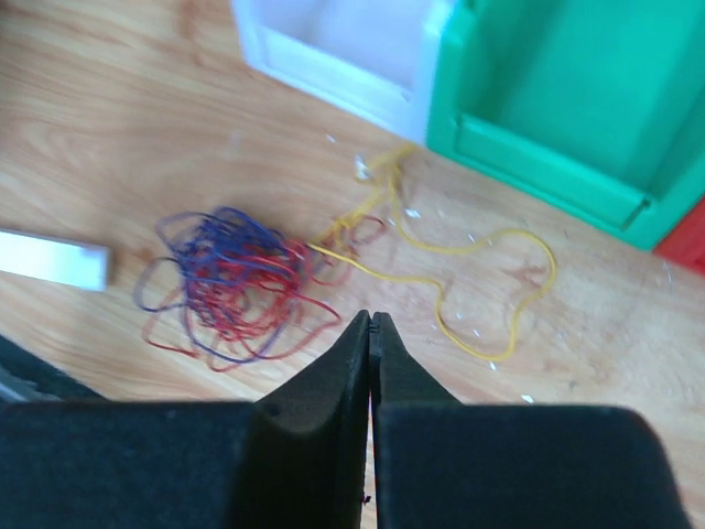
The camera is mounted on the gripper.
I want to know how far pixel (155, 297) is from the camera. Give it in m.
Answer: roughly 0.352 m
Measure how far pixel (263, 366) and the table @ (393, 430) are from each other. Give it in m.
Answer: roughly 0.301 m
How far is pixel (35, 330) from pixel (453, 214)? Give it in m.
Answer: roughly 0.344 m
